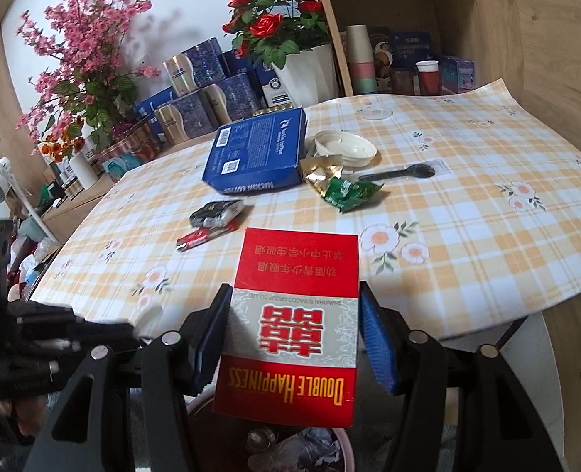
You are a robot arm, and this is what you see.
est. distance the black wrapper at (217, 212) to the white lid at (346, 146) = 21.6 cm
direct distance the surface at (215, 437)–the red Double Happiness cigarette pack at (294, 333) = 40.7 cm
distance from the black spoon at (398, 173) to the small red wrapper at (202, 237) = 26.2 cm
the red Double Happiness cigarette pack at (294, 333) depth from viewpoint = 9.8 cm
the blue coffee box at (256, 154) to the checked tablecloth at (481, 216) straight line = 29.7 cm
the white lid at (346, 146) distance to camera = 36.9 cm
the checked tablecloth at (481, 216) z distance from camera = 21.5 cm
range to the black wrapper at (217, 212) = 30.5 cm
